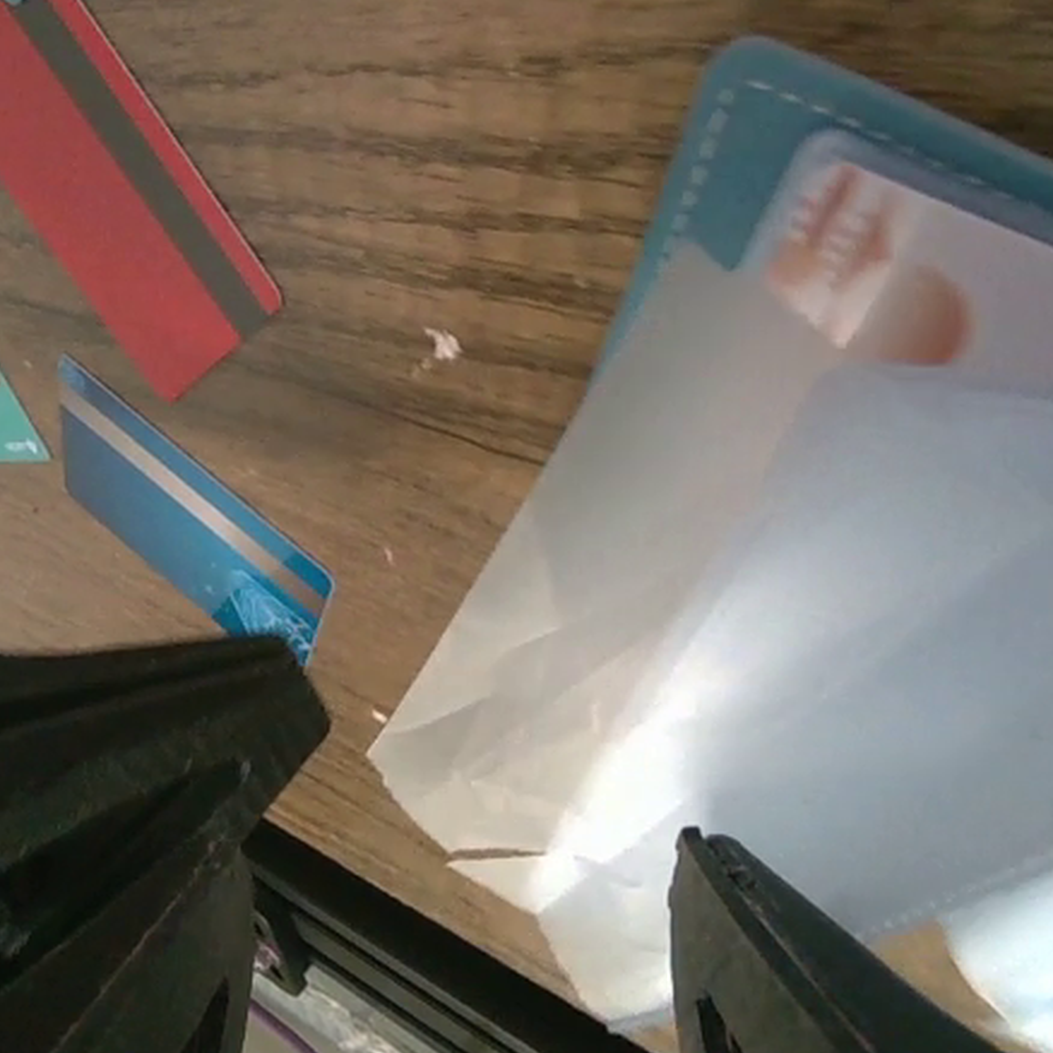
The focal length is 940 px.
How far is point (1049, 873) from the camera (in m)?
0.117
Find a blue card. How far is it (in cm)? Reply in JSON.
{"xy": [133, 479], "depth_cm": 23.1}
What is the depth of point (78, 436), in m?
0.235
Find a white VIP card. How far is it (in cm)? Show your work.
Pixel: (914, 268)
Endpoints: (950, 367), (1016, 204)
Span in the image = sqrt((1016 - 950)**2 + (367 - 204)**2) = 176 px
Physical span ~ 1.5 cm
Distance = focal length * physical span / span in the image = 940 * 1.5 / 176 = 8.0 cm
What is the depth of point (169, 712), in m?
0.131
